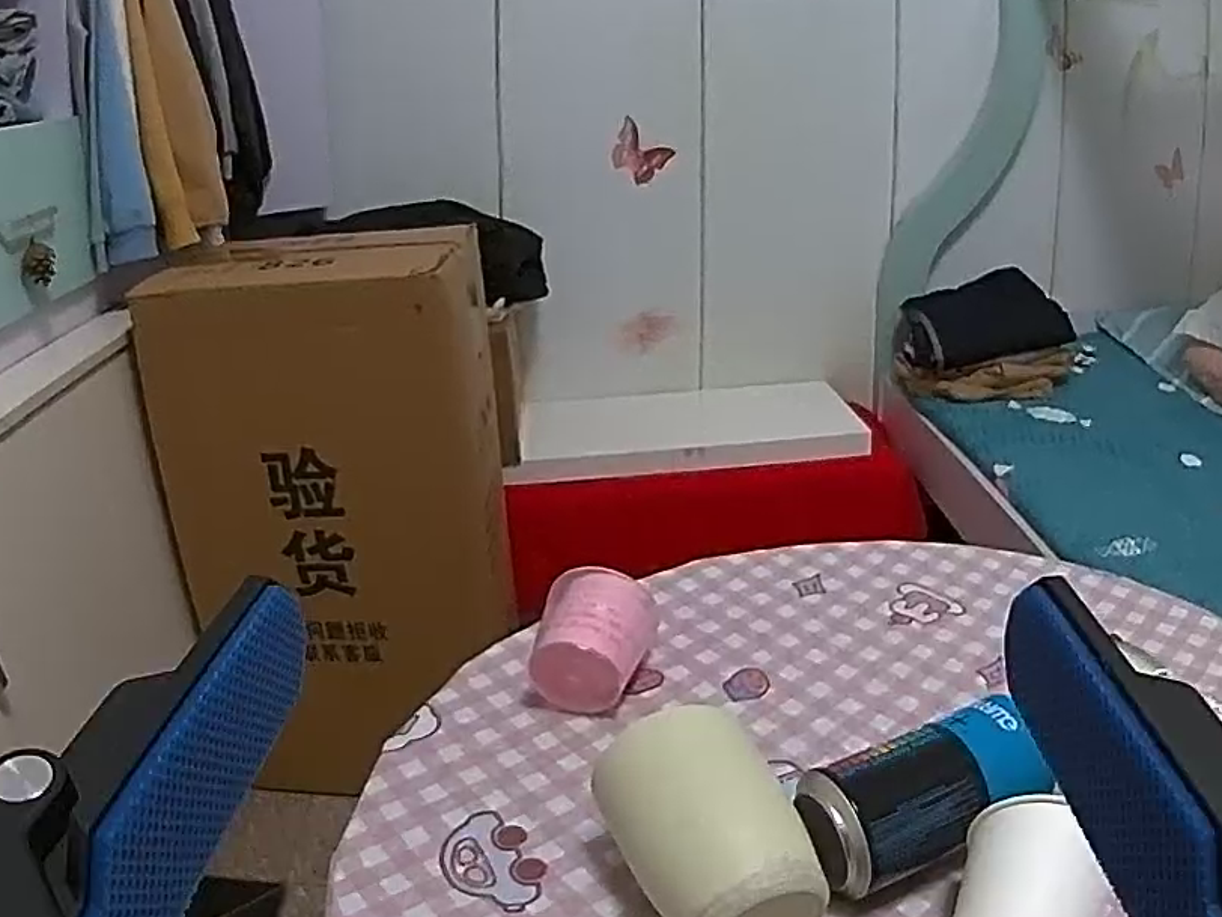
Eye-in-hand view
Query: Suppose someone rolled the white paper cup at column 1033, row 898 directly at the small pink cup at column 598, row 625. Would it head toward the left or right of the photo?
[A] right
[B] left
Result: [B] left
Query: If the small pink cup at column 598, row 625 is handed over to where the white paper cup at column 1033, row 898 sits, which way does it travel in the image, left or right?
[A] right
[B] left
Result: [A] right
